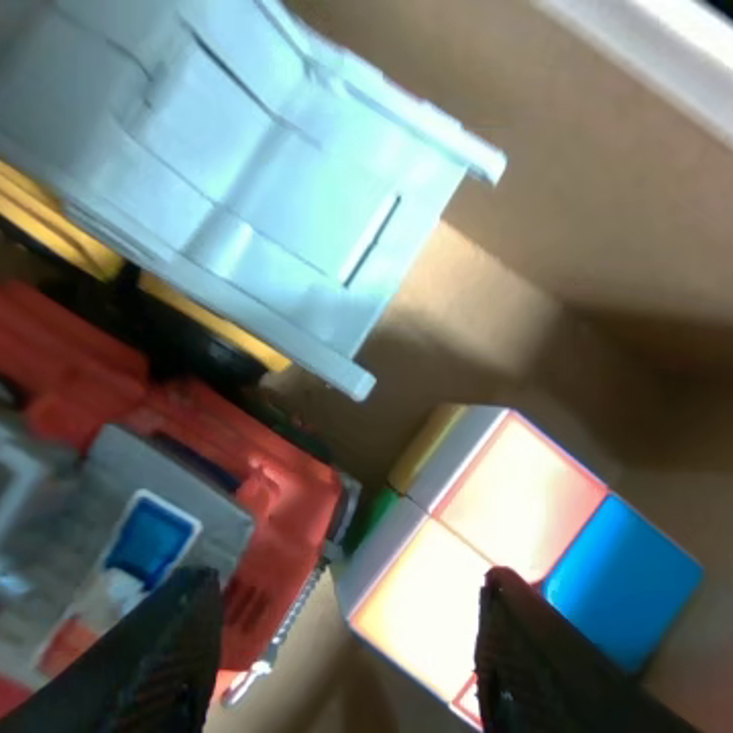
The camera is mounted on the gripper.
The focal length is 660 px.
Question: would 0.8 inches of forward travel leave the gripper short of the yellow underside at <33, 216>
True or false?
Answer: True

Question: alignment move for the yellow underside at <33, 216>? Reply in plain English.
Answer: Lining the jaws up with the yellow underside at <33, 216> requires a translation of 2.2 inches to the left and 1.7 inches up.

